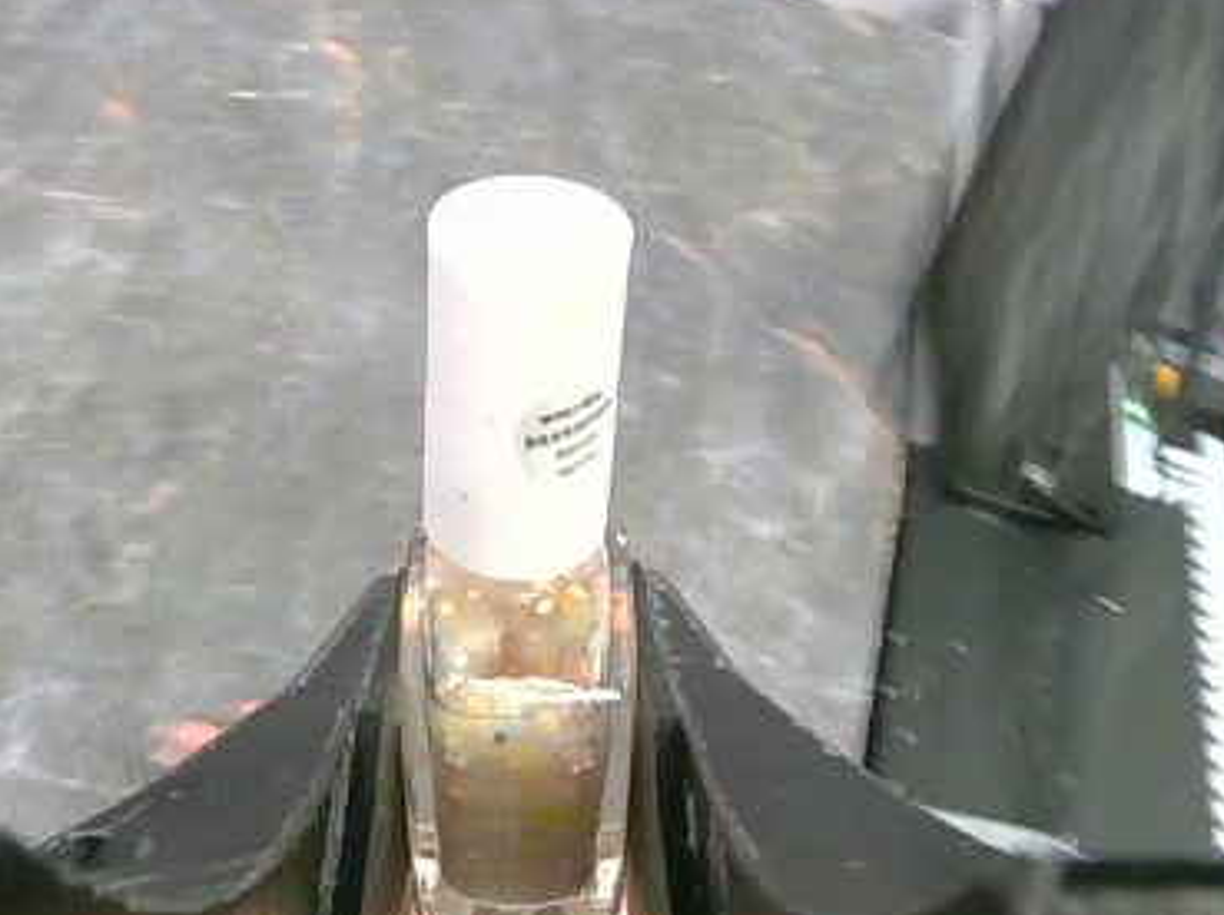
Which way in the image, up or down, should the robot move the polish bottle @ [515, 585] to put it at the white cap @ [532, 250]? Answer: up
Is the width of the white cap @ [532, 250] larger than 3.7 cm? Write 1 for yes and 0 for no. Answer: 0
